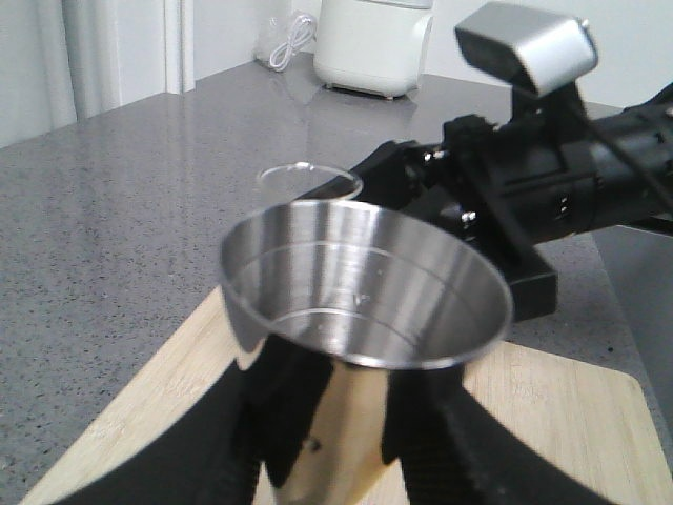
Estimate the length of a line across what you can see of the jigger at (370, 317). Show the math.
Actual span ≈ 4.7 cm
Edges: (354, 201), (390, 462)
Span in pixels = sqrt((390 - 354)^2 + (462 - 201)^2) = 263 px
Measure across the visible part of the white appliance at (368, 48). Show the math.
Actual span ≈ 20.3 cm
Edges: (315, 48), (425, 48)
Span in pixels = 425 - 315 = 110 px
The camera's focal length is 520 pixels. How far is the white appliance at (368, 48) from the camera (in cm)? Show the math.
Distance from the camera = focal length * actual span / span in pixels = 520 * 20.3 / 110 = 96.0 cm
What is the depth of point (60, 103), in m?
0.633
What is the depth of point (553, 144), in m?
0.248
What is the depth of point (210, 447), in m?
0.075
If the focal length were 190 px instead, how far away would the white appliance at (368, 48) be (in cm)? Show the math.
Distance from the camera = focal length * actual span / span in pixels = 190 * 20.3 / 110 = 35.1 cm
